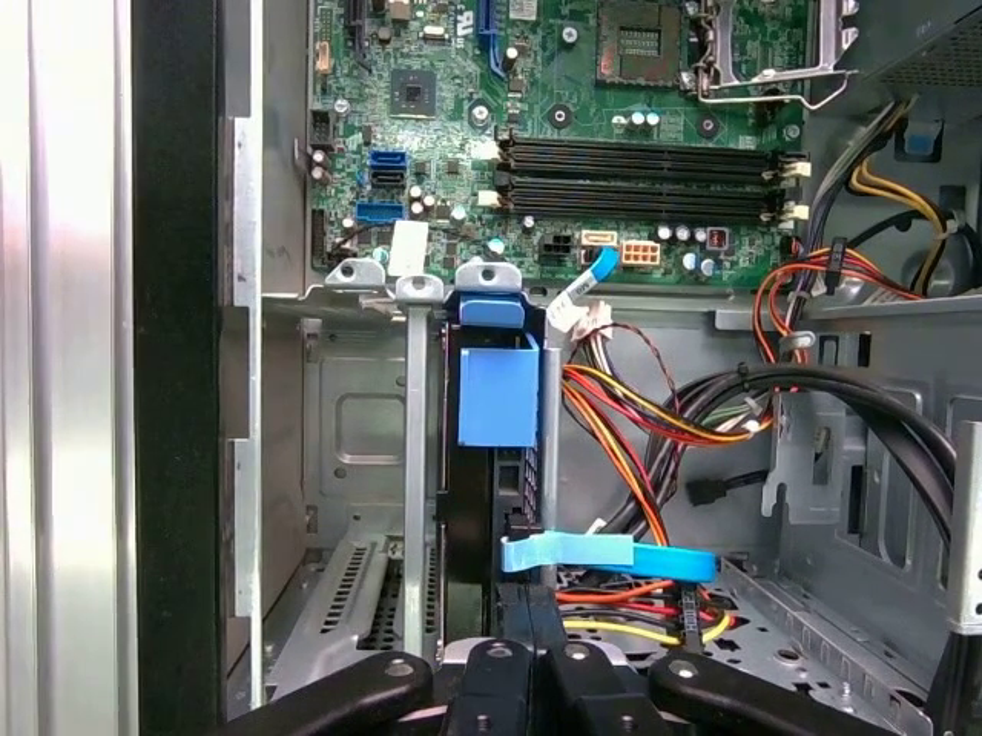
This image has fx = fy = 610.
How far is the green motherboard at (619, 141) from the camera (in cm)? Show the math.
Real span ~ 23.9 cm
Edges: (310, 133), (796, 146)
Span in the image = sqrt((796 - 310)**2 + (146 - 133)**2) = 486 px
Distance = focal length * real span / span in the image = 610 * 23.9 / 486 = 30.0 cm
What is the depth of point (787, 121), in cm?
30.1
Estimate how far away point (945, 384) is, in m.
0.21
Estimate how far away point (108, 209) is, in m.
0.30
